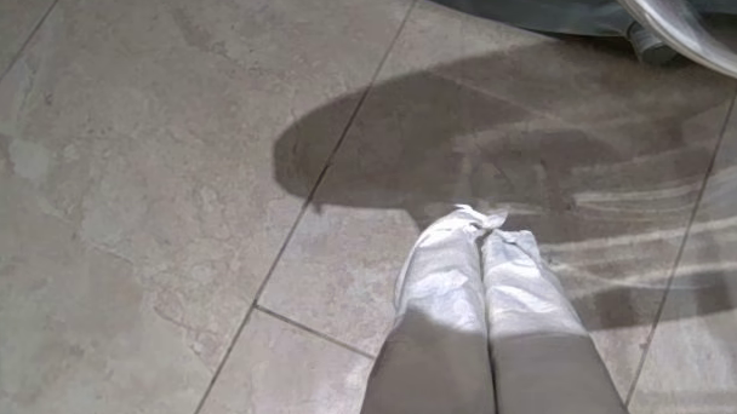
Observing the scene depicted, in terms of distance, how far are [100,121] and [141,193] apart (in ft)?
0.295

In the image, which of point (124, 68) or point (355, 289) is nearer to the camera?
point (355, 289)

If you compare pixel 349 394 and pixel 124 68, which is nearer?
pixel 349 394

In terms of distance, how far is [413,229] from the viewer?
0.736m

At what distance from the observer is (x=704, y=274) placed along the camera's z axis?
27.85 inches

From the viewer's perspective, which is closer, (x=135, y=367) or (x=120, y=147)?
(x=135, y=367)

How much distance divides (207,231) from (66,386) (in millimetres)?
184

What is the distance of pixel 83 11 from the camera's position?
0.845 metres

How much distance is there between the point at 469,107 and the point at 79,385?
44.4cm

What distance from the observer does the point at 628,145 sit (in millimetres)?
763

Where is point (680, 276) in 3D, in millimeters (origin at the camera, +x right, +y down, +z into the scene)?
(286, 64, 707)

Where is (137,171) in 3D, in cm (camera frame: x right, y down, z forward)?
(-21.9, -3.2, 76.9)

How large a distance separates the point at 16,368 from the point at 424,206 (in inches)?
15.44

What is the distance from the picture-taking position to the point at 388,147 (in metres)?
0.769

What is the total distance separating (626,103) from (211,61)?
16.27 inches

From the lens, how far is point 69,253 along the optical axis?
2.416ft

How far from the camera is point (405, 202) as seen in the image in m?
0.745

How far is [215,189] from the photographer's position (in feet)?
2.485

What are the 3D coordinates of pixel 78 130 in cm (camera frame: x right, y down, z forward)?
(-28.0, -7.2, 78.9)

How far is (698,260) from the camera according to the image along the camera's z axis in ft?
2.337

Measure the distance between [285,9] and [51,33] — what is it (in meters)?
0.237
